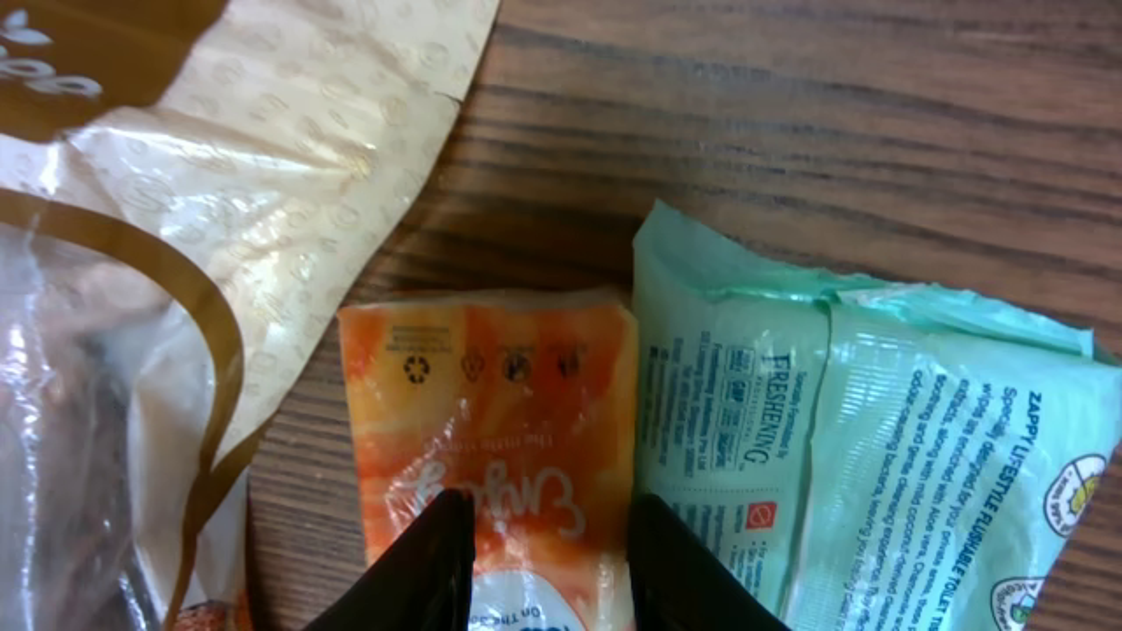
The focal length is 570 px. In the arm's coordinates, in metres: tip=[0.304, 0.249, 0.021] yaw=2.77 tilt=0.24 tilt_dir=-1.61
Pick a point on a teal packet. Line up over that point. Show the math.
Teal packet: at (879, 430)
Spot straight below the gripper: (556, 514)
Offset right in the image ~ 0.050 m
Offset up in the image ~ 0.018 m
Image right, in the arm's axes = (cos(yaw), sin(yaw)) = (cos(2.77), sin(2.77)) = (-0.932, 0.363)
Image up, in the arm's axes = (-sin(yaw), cos(yaw)) = (-0.363, -0.932)
Move = offset right * image right + offset up * image up = 0.050 * (-0.932, 0.363) + 0.018 * (-0.363, -0.932) = (-0.053, 0.001) m
New position = tip + move = (0.304, 0.249) + (-0.053, 0.001) = (0.251, 0.250) m
Length of the move = sqrt((-0.053)**2 + 0.001**2) = 0.053 m
Lined up before the move (within 0.02 m)? 0.053 >= 0.02, so no
